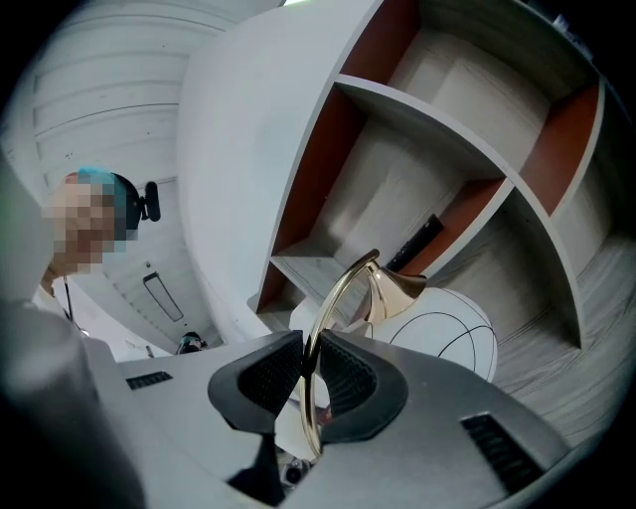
**Question:** Need depth of pixel (x=299, y=241) from the camera.
Options: 0.61 meters | 0.38 meters | 1.63 meters | 1.00 meters
**Answer:** 0.38 meters

**Question:** What's the depth of pixel (x=258, y=149) in this frame?
Options: 0.59 meters | 0.17 meters | 0.26 meters | 0.39 meters
**Answer:** 0.39 meters

**Question:** Tell me how far it is between pixel (x=341, y=377) and pixel (x=282, y=248).
Options: 0.17 meters | 0.28 meters
**Answer:** 0.28 meters

**Question:** Tell me how far into the scene pixel (x=235, y=315) sits, measured from the camera.
Options: 1.31 meters | 2.76 meters
**Answer:** 1.31 meters

**Question:** Tell me the depth offset from pixel (x=351, y=184) to pixel (x=252, y=139).
Options: 0.10 meters | 0.21 meters
**Answer:** 0.10 meters

**Question:** what depth is pixel (x=341, y=377) at
Options: 0.08 meters | 0.12 meters | 0.05 meters | 0.03 meters
**Answer:** 0.08 meters

**Question:** How far back from the lens is pixel (x=282, y=248)?
Options: 0.33 meters | 0.18 meters | 0.59 meters | 1.07 meters
**Answer:** 0.33 meters

